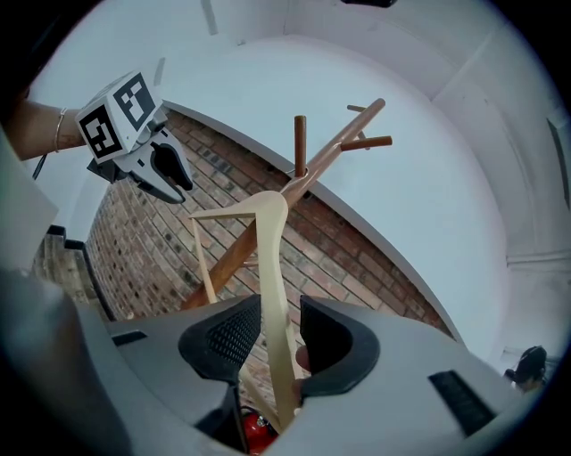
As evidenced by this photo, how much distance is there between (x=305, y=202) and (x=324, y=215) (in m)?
0.090

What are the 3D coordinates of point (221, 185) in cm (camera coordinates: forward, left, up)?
(53.5, 27.2, 17.9)

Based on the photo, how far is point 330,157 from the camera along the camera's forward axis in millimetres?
213

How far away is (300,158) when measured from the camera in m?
0.184

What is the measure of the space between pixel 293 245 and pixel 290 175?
0.858 ft

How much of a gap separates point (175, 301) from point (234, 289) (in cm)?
29.4

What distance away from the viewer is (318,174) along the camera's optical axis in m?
0.210

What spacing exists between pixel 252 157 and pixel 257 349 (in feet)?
2.741

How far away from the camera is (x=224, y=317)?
0.062 metres

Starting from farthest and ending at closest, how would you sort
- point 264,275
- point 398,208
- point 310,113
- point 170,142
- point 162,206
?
point 162,206
point 310,113
point 398,208
point 170,142
point 264,275

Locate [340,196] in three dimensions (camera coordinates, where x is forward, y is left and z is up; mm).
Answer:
(388, -169, 94)

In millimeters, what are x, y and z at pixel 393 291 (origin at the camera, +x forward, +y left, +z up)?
(479, -495, -294)

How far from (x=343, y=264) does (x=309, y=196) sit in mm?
307

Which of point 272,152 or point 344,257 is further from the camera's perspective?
point 344,257

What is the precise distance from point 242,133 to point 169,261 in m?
0.605

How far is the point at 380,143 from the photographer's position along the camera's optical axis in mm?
178

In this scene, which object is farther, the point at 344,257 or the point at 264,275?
the point at 344,257

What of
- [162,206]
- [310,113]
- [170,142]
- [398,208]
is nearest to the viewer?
[170,142]

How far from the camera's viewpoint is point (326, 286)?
1.590 feet

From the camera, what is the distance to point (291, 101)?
450 millimetres

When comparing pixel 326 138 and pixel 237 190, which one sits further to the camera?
pixel 237 190

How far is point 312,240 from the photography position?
0.510 metres

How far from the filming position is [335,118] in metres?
0.439
